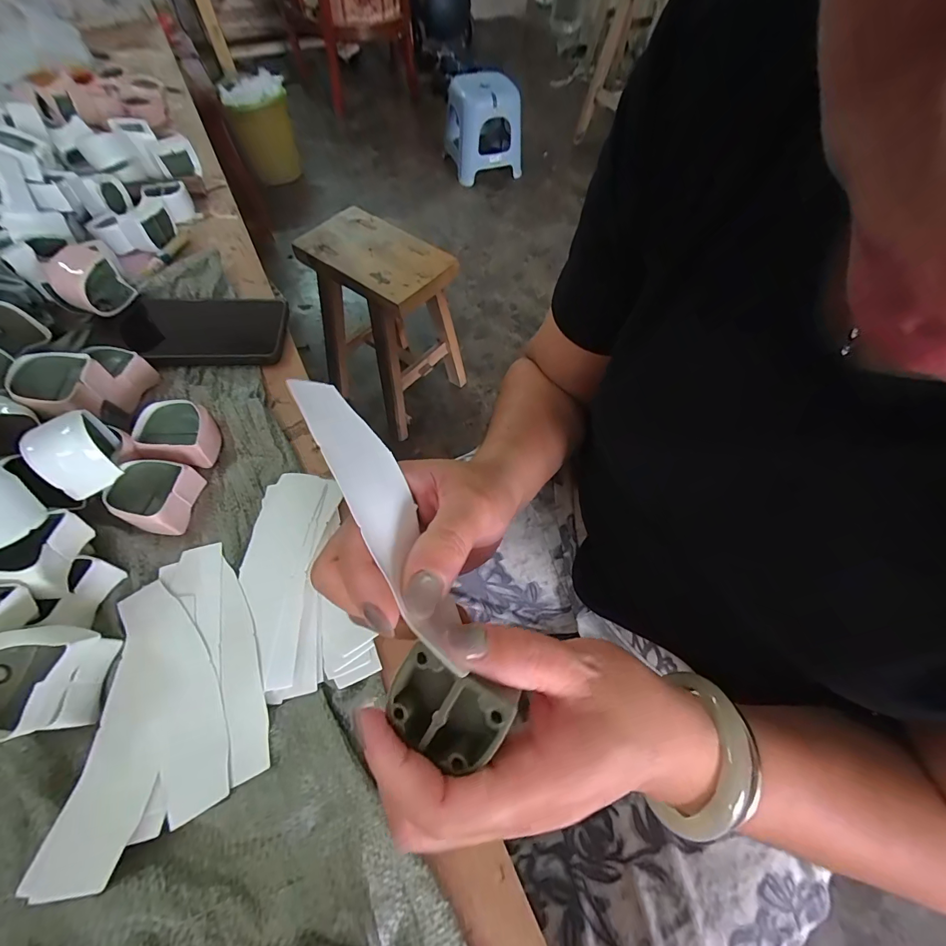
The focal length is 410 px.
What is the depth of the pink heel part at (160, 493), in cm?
28.6
